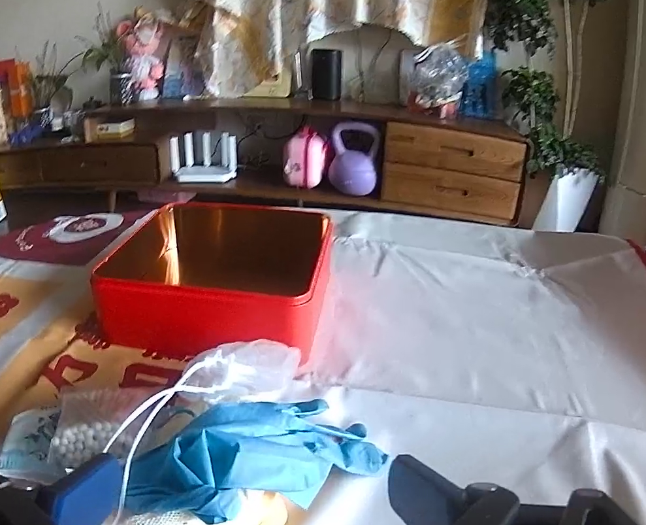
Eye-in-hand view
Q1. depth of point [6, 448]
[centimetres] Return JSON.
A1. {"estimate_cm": 21.5}

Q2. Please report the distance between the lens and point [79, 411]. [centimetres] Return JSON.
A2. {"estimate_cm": 23.9}

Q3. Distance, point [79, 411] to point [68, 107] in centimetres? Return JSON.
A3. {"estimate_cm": 220.9}

